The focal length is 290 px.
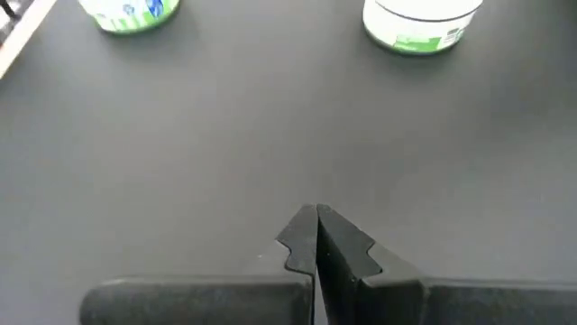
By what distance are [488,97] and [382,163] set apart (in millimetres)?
98

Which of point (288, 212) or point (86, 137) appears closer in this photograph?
point (288, 212)

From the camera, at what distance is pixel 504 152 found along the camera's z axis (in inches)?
7.42

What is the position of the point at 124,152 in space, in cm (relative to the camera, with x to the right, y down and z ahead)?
(-11.5, -0.9, 20.2)

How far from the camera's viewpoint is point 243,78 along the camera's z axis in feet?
0.753

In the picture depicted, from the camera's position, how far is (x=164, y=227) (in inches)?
6.87

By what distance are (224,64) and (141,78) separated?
0.067m

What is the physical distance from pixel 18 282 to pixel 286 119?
0.185 m

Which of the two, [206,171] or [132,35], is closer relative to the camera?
[206,171]

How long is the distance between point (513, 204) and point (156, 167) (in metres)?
0.224

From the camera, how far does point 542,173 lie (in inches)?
7.09

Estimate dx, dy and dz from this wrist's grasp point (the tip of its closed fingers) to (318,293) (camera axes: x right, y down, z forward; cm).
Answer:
(0.4, 4.9, 4.3)

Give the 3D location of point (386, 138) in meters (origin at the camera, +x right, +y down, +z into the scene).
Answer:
(0.064, -0.018, 0.197)

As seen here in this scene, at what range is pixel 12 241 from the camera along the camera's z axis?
17.5cm

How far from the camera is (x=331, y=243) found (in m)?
0.077

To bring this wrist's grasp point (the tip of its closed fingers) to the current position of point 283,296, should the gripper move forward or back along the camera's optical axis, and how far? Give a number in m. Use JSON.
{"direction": "back", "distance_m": 0.075}

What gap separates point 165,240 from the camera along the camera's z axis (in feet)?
0.560

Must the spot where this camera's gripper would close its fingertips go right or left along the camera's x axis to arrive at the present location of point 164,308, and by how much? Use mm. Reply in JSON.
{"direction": "left", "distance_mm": 26}

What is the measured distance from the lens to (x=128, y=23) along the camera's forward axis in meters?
0.249

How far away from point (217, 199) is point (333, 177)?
73 mm

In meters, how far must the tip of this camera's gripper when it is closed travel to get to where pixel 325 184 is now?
0.075

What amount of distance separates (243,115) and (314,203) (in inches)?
3.30

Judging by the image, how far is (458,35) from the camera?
0.225m

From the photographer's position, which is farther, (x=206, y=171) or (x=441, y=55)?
(x=441, y=55)

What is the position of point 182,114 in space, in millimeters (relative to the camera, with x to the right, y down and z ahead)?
(-80, -37, 215)

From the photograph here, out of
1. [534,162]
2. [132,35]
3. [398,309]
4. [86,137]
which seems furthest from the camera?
[132,35]

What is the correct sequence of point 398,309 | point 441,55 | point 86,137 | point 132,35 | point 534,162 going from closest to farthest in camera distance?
1. point 398,309
2. point 534,162
3. point 86,137
4. point 441,55
5. point 132,35
